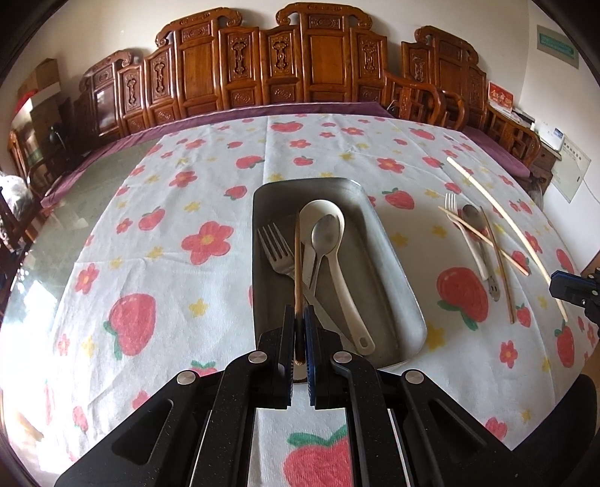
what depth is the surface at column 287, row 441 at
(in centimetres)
13.9 cm
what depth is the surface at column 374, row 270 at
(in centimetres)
23.6 cm
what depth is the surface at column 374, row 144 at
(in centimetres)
44.7 cm
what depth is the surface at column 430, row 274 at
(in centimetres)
23.6 cm
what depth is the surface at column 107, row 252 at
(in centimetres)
26.4 cm
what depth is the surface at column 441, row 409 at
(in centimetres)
5.0 cm
